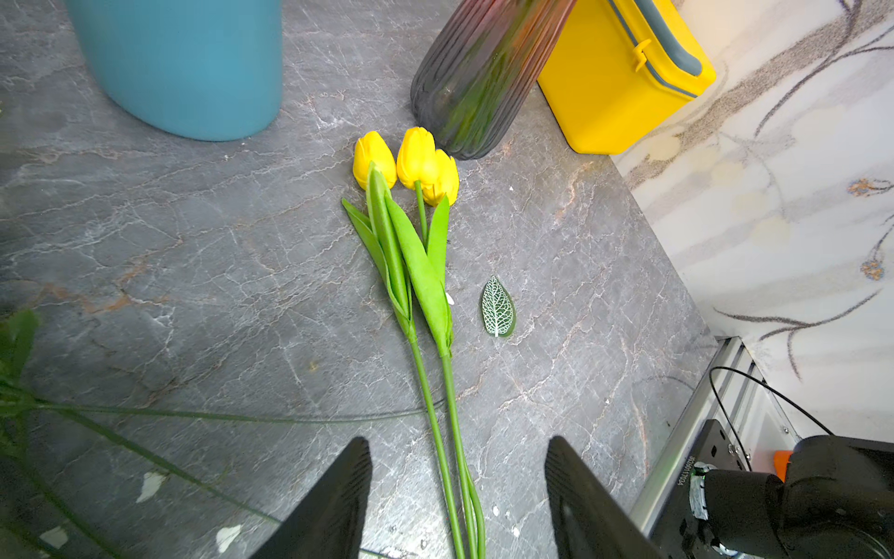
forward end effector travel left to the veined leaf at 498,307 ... 177 millimeters.
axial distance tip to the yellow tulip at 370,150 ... 187 millimeters.
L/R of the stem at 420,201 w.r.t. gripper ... Left.
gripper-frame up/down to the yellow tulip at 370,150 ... 61 millimeters up.
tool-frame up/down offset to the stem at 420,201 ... 28 millimeters up.
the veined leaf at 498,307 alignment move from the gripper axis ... 40 millimeters to the right, 62 millimeters down.
